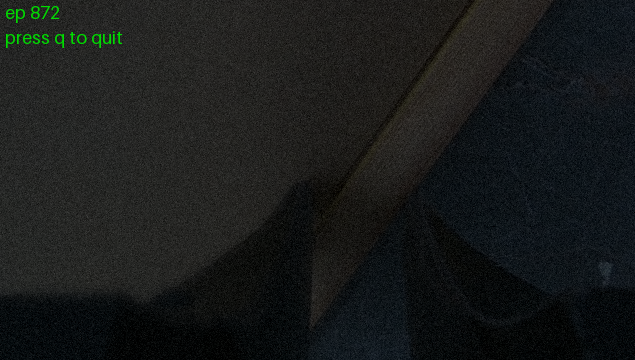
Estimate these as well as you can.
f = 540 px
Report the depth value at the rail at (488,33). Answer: 13.7 cm
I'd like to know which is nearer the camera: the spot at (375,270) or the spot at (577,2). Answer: the spot at (577,2)
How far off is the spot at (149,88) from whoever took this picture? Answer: 15.9 cm
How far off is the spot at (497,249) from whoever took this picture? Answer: 16.3 cm
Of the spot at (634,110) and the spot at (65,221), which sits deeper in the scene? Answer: the spot at (65,221)
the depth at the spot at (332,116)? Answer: 15.6 cm
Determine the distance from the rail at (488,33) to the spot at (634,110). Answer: 5.0 cm
